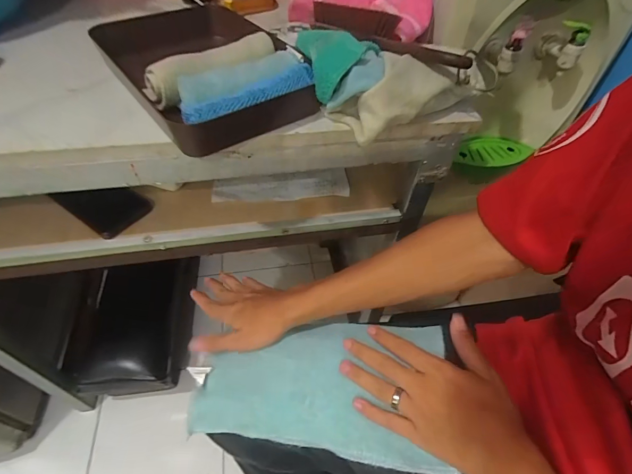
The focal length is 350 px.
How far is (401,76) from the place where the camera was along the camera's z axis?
1.171ft

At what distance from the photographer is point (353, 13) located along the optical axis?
18.19 inches

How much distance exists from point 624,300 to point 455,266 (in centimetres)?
12.5

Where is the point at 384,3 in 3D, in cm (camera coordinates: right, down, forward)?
(9.5, -32.5, 48.8)

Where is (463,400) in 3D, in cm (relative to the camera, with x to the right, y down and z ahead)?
(12.2, 13.5, 28.9)

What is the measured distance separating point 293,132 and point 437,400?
0.293m

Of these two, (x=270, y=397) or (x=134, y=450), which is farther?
(x=134, y=450)

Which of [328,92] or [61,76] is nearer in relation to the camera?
[328,92]

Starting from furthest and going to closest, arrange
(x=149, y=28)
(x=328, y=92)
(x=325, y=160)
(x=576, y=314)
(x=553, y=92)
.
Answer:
1. (x=553, y=92)
2. (x=149, y=28)
3. (x=325, y=160)
4. (x=328, y=92)
5. (x=576, y=314)

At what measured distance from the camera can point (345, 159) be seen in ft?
1.370

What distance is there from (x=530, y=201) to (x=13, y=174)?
0.480 m

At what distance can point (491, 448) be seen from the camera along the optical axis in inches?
10.14

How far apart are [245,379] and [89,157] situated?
28.5cm

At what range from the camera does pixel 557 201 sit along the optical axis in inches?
10.27

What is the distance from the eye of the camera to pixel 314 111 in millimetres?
397

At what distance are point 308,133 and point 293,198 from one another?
0.169m

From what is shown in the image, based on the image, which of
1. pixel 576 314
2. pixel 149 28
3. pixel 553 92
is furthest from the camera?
pixel 553 92

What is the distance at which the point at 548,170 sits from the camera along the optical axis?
0.268m

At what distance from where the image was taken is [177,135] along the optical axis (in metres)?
0.315

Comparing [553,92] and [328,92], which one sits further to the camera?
[553,92]

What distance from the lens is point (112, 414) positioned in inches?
34.92

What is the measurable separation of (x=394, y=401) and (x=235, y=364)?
0.182 metres

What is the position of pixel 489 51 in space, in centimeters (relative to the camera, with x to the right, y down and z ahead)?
(26.2, -28.1, 53.0)
